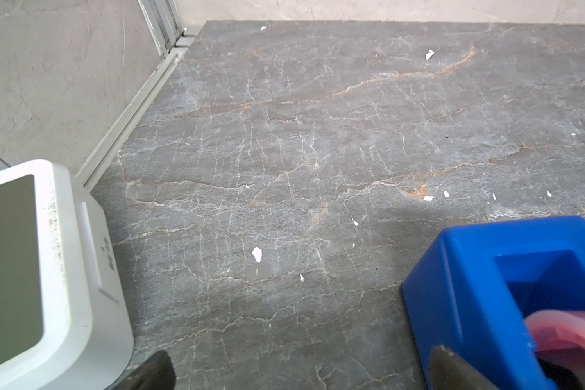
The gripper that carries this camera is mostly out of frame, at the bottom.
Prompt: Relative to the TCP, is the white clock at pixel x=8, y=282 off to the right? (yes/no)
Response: No.

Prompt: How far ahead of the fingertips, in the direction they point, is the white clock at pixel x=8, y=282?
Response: Roughly 39 mm ahead of the tips.

